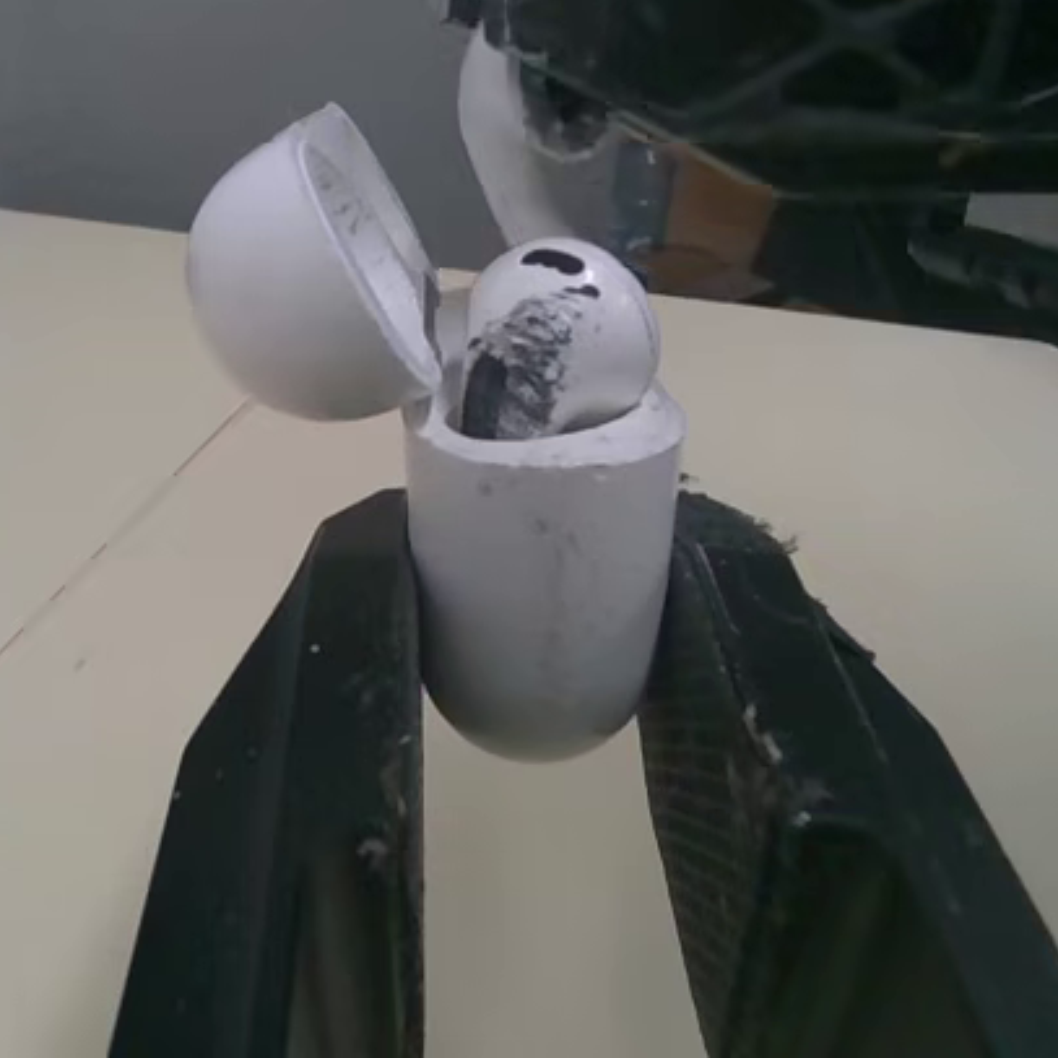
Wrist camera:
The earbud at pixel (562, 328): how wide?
1.4 cm
